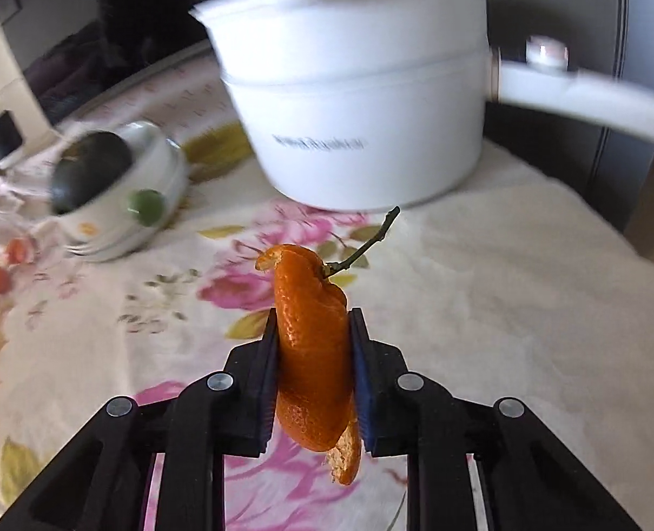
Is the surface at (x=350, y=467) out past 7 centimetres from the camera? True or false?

True

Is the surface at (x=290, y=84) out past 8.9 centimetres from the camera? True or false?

True

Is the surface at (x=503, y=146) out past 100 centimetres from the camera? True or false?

False

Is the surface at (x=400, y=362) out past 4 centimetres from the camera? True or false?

True

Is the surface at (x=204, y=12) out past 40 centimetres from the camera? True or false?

False

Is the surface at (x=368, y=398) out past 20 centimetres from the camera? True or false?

False

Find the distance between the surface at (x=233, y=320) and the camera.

Approx. 22.9 centimetres

